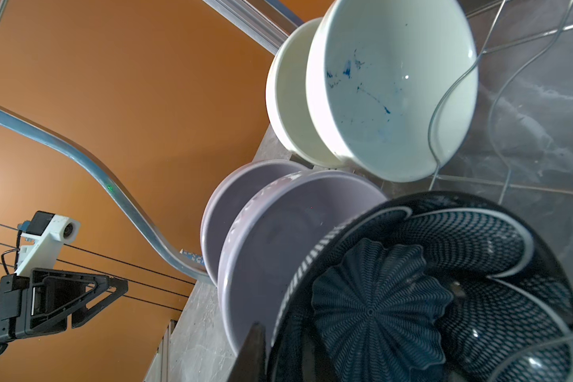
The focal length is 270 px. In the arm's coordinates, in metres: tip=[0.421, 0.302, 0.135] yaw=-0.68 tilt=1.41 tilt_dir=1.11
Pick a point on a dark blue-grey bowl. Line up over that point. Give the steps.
Dark blue-grey bowl: pixel (377, 315)
Going straight down, the gripper lands at: (405, 374)
Error right in the picture ≈ 0.006 m (as if seen from straight overhead; perspective puts the point's pixel left of the landing spot)
Error up in the picture ≈ 0.019 m
Picture right, in the arm's axes = (cos(yaw), sin(yaw)) = (cos(-0.68), sin(-0.68)) = (0.778, -0.629)
Picture up, in the arm's axes = (-sin(yaw), cos(yaw)) = (0.629, 0.778)
Move = error right × picture right + error up × picture up = 0.006 × (0.778, -0.629) + 0.019 × (0.629, 0.778) = (0.017, 0.011) m
Goal = tip + move = (0.421, 0.302) + (0.017, 0.011) = (0.438, 0.313) m
Distance to move = √(0.017² + 0.011²) = 0.02025 m
Lined up before the move (within 0.02 m)? 0.02025 ≥ 0.02, so no
